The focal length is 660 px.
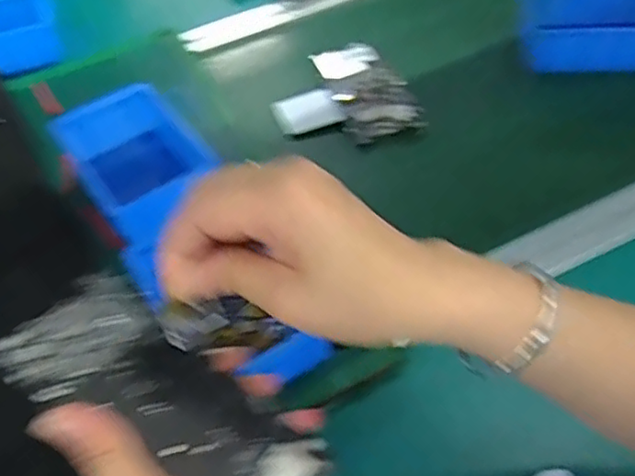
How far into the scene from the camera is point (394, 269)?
0.276 meters

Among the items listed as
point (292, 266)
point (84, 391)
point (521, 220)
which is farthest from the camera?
point (521, 220)

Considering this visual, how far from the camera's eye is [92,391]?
1.005 ft

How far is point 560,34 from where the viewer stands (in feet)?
2.207

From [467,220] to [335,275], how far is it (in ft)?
1.429

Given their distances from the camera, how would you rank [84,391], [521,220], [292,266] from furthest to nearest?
[521,220], [84,391], [292,266]

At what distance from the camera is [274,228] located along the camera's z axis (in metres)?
0.267

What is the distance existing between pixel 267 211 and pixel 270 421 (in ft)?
0.384

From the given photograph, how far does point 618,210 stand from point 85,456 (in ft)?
1.533

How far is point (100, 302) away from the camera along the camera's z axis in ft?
1.099

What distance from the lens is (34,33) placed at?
77.1cm

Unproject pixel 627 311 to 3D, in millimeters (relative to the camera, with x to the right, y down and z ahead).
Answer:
(149, 36, 328)

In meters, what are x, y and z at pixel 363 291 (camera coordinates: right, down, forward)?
(0.019, 0.022, 0.275)

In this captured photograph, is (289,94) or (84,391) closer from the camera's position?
(84,391)

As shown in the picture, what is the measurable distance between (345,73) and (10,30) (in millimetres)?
401

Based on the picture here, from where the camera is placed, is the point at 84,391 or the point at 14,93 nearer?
the point at 84,391

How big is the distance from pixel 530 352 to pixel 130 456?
179mm

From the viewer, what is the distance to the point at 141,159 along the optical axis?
60.5 centimetres

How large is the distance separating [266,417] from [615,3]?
58.7cm

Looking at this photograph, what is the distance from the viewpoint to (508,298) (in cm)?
29.7

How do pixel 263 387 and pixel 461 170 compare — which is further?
pixel 461 170

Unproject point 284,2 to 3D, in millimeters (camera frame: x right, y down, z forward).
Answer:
(-43, -300, 836)

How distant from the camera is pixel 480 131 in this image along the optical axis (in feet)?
2.165
